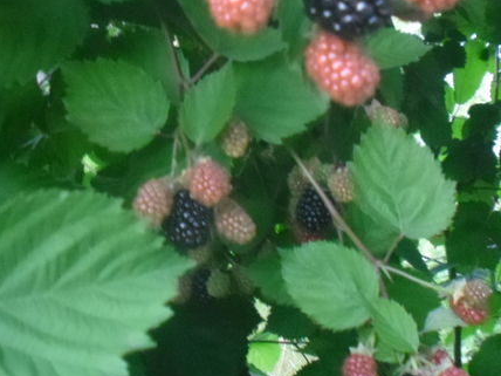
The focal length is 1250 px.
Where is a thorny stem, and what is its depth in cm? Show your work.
Position in the image: (338, 217)
Edge pixels: (289, 149), (386, 293)
Span in the image = √((386 - 289)² + (293 - 149)²) = 174 px
Physical span ≈ 6.5 cm
Depth = focal length × physical span / span in the image = 1250 × 6.5 / 174 = 46.7 cm
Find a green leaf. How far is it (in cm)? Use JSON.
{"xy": [11, 34], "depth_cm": 42.1}
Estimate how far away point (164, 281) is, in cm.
36.6
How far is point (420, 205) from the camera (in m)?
0.468
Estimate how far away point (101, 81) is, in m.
0.442
